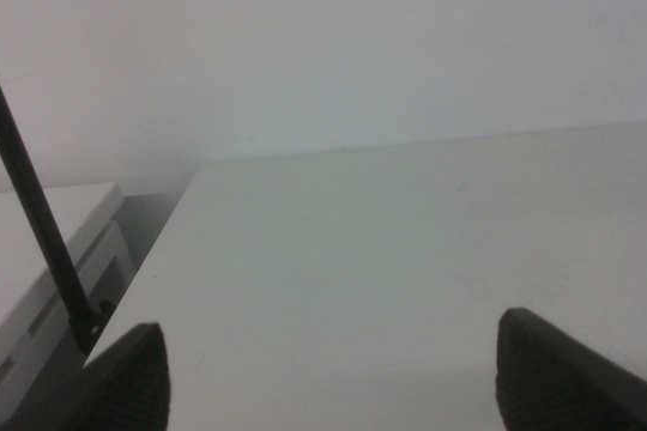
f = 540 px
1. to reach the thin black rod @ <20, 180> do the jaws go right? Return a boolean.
false
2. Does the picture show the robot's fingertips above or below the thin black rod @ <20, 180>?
Below.
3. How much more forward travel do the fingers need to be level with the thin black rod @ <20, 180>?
30.6 centimetres.
